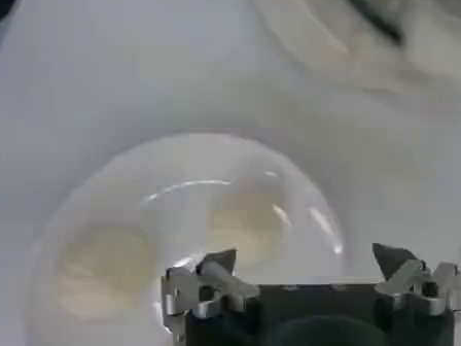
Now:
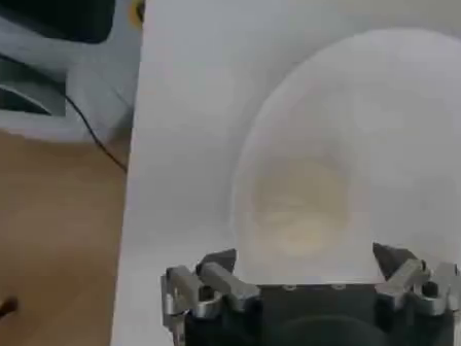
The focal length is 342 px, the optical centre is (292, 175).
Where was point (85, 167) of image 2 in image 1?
out of view
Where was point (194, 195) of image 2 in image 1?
[4, 242]
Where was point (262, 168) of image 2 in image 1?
[81, 230]
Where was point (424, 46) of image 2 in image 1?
[258, 151]
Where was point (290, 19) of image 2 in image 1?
[148, 97]
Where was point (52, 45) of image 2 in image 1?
out of view
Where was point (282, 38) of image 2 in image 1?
[135, 113]
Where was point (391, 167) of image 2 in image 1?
[211, 246]
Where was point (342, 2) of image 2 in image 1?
[200, 94]
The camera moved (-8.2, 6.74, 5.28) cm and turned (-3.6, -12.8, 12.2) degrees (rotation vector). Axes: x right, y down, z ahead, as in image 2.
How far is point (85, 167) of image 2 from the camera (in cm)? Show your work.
In image 1: out of view, so can't triangulate
Depth ≈ 94.9 cm
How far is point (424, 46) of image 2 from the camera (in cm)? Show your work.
In image 1: (258, 151)
Lens distortion: small
With the camera's turn undone = (258, 151) rotated by (3.6, 12.8, -12.2) degrees = (328, 129)
Parallax in x = 328 − 424 = -96 px
Pixels from centre = 328 − 292 = 36 px
Depth = (focal length × move right − pixels from centre × move ahead) / parallax = (342 × (-8.2) − 36 × 5.28) / (-96) = (-2804.4 − 190.08) / (-96) = -2994.48 / (-96) = 31.2 cm
